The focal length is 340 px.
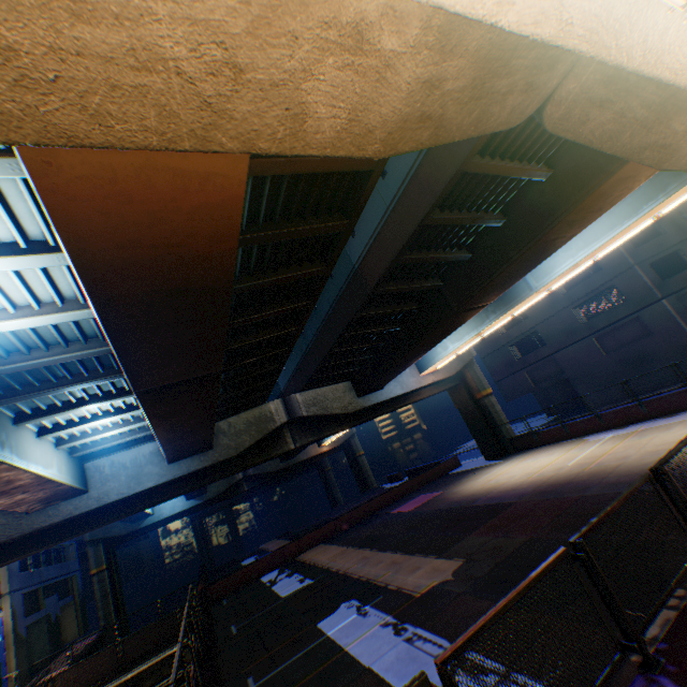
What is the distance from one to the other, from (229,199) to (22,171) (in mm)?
2580

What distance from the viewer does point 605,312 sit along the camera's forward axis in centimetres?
2766

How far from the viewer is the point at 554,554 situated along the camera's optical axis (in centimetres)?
412

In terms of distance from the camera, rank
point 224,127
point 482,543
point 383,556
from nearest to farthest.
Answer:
1. point 224,127
2. point 482,543
3. point 383,556

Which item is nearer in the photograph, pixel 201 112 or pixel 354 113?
pixel 201 112

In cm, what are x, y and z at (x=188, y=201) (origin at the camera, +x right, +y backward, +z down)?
(-190, -420, -174)

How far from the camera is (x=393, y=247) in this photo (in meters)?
10.8

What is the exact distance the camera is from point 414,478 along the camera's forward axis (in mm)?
29172

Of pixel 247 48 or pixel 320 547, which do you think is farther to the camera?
pixel 320 547

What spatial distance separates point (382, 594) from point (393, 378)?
483 inches

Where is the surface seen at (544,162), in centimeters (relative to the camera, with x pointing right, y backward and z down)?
(564, -962, -507)

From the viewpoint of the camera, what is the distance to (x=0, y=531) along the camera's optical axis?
45.7 ft

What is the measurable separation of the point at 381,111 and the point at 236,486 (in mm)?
45718

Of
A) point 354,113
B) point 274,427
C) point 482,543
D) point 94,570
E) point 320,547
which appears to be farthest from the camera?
point 94,570

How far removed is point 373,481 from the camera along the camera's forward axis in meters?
47.5

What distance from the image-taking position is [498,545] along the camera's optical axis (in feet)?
35.6

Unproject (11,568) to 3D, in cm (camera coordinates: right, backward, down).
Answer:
(-2323, -2402, 1572)

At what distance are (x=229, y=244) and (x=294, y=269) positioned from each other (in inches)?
170

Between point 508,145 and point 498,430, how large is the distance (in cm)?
2219

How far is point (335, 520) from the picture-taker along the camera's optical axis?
83.7 feet

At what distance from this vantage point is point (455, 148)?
8.07 m

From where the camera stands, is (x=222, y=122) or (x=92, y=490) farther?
(x=92, y=490)

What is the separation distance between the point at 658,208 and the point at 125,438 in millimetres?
23057
